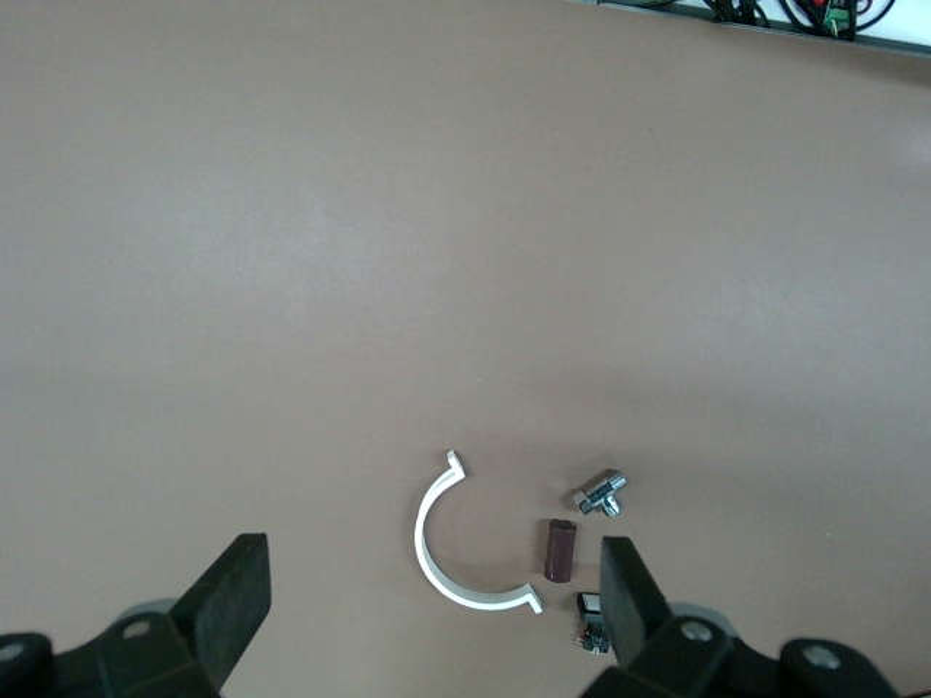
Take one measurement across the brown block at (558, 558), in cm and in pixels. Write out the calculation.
Actual size: about 6.7 cm
Opposite edges: (556, 582), (563, 520)
Apparent size = sqrt((563 - 556)^2 + (582 - 520)^2) = 62 px
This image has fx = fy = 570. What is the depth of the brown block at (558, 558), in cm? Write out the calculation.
Distance = focal length * actual size / apparent size = 570 * 6.7 / 62 = 61.6 cm
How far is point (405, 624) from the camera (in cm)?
63.3
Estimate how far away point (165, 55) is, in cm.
57.9
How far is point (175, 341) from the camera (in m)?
0.60
